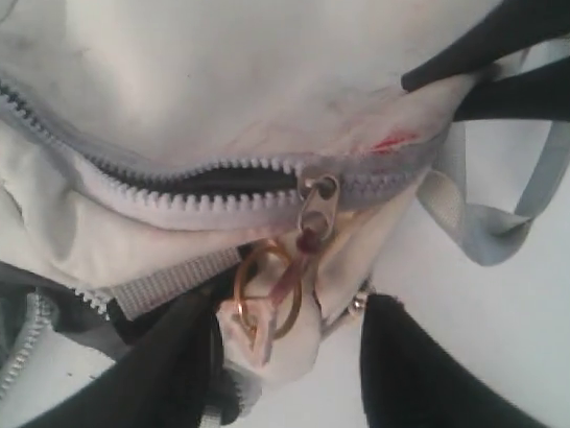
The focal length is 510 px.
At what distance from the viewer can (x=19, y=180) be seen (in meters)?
0.150

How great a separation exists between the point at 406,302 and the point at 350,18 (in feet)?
0.547

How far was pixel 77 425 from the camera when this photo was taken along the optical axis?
67 mm

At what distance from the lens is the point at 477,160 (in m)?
0.318

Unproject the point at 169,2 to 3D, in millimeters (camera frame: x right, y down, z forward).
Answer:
(-46, -84, 201)

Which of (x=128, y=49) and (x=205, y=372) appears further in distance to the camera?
(x=128, y=49)

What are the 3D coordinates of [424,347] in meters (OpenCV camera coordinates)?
(0.025, 0.024, 0.094)

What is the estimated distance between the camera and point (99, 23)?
0.651 feet

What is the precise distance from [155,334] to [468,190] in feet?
0.861

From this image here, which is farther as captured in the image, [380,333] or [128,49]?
[128,49]

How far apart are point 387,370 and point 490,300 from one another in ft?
0.805

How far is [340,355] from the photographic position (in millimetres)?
298

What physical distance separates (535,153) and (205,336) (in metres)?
0.291

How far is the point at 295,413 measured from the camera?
0.292 m

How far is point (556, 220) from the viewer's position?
0.332m

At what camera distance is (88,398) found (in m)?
0.074

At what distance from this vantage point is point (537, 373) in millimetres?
324

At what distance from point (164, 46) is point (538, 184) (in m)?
0.248

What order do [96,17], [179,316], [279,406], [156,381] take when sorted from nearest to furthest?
[156,381]
[179,316]
[96,17]
[279,406]

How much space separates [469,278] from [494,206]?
47 mm

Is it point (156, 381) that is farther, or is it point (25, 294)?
point (25, 294)

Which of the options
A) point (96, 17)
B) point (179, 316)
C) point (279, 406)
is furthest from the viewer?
point (279, 406)

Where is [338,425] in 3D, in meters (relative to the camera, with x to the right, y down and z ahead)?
(0.030, 0.118, 0.297)
